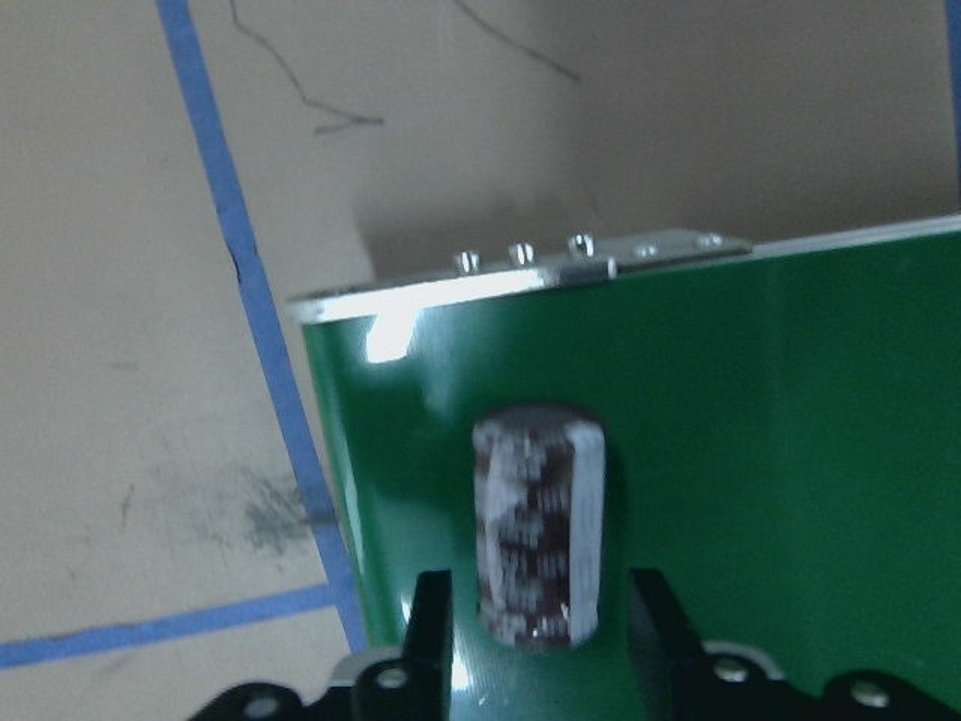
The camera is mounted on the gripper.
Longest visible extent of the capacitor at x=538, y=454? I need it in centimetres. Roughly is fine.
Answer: about 6 cm
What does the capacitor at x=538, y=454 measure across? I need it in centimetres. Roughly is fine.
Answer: about 3 cm
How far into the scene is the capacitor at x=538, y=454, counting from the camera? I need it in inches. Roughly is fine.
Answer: about 7 in
